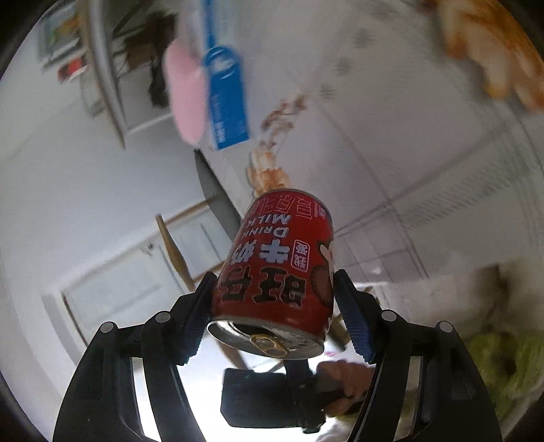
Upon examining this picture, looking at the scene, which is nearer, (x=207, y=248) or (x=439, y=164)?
(x=439, y=164)

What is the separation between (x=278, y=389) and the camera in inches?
8.15

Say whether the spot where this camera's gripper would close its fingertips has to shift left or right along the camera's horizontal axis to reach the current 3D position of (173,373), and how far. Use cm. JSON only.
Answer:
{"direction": "left", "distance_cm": 3.3}

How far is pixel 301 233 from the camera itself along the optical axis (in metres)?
0.099

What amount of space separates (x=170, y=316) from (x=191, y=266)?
165.6cm

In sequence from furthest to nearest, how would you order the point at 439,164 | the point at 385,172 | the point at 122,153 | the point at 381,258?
the point at 122,153 > the point at 381,258 > the point at 385,172 > the point at 439,164

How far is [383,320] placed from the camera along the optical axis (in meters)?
0.069

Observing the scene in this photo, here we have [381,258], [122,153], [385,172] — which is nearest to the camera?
[385,172]

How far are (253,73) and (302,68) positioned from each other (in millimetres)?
59

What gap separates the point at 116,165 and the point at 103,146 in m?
0.236

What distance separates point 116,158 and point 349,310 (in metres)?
1.831

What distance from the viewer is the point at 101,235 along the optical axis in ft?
3.912

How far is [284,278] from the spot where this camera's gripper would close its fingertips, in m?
0.047

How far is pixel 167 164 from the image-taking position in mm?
1443

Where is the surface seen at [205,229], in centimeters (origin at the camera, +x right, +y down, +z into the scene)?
(-57.1, 3.7, 167.1)

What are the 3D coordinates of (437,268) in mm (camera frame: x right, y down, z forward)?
(98, 26, 98)

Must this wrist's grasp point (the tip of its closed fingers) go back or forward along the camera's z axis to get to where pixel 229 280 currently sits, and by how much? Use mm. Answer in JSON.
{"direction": "back", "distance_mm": 40}

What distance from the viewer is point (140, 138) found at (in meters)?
1.357

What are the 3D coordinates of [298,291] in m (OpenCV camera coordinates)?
(0.009, 0.027, 0.083)

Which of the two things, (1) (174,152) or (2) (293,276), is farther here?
(1) (174,152)

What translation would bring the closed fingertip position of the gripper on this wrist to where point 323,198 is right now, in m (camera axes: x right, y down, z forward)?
(0.036, -0.057, 0.032)

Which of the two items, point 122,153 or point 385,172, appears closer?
point 385,172

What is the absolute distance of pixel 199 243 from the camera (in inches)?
64.50

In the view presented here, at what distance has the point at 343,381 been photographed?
19.5 centimetres

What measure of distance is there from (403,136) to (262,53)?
0.124 meters

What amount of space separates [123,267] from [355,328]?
5.934 feet

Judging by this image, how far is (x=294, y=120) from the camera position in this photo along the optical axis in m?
0.142
